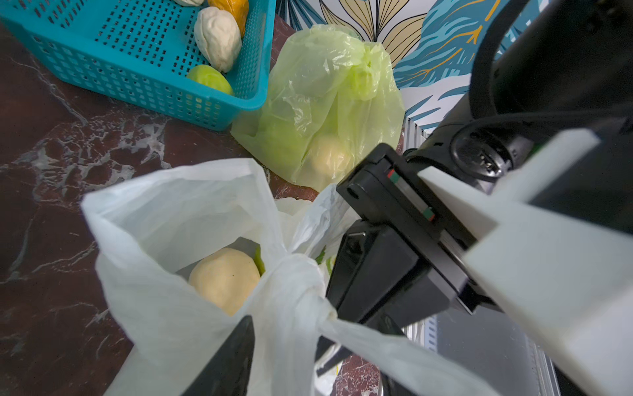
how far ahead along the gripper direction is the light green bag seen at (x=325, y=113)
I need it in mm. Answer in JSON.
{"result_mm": 272}
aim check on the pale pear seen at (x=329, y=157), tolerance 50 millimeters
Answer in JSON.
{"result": true}
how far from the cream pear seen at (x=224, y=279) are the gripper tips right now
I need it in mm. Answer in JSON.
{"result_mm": 162}
